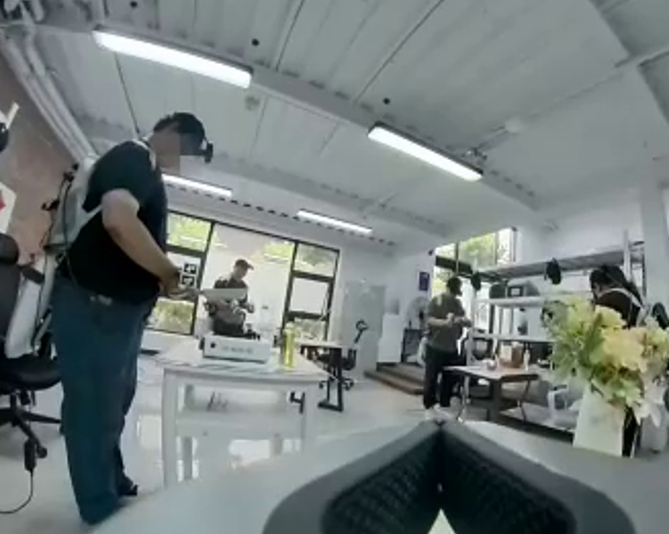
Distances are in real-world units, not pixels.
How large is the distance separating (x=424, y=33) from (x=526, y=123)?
1.107 m

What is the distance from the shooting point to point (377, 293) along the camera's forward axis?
575.4cm

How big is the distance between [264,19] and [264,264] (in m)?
4.269

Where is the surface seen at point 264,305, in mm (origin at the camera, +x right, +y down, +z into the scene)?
(-1273, 697, 5842)

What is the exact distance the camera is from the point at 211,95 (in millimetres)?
3181

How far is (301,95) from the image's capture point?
8.736 ft

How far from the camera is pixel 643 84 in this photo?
4.137ft

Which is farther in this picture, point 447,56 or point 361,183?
point 361,183

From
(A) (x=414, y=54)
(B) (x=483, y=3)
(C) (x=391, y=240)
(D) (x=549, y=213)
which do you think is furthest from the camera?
(C) (x=391, y=240)

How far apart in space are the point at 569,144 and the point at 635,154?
2.613ft

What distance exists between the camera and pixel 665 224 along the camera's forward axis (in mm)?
1981

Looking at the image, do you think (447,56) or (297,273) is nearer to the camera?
(447,56)

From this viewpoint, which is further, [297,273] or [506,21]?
[297,273]

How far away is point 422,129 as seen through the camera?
9.840ft

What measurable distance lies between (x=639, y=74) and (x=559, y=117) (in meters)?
0.958

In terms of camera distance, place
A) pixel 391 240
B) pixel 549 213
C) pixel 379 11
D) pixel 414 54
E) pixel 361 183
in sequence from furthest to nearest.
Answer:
pixel 391 240 → pixel 361 183 → pixel 549 213 → pixel 414 54 → pixel 379 11

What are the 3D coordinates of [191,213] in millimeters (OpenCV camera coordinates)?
(-2655, -956, 5827)

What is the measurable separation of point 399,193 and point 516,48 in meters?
2.993

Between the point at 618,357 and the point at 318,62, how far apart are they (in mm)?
2909

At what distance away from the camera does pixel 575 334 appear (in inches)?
12.98

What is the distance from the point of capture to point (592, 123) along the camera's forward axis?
2.058 m

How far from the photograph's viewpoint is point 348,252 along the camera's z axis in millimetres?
5835

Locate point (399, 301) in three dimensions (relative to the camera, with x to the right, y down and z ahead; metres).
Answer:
(1.159, 0.635, 5.507)
